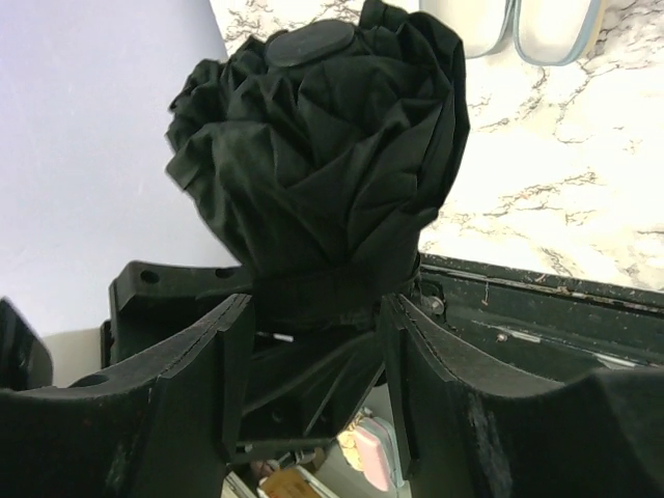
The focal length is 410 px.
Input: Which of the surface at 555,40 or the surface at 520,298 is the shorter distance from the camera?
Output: surface at 555,40
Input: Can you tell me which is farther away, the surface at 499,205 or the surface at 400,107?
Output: surface at 499,205
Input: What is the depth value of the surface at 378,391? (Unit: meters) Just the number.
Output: 0.85
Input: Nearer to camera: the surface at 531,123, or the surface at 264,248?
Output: surface at 264,248
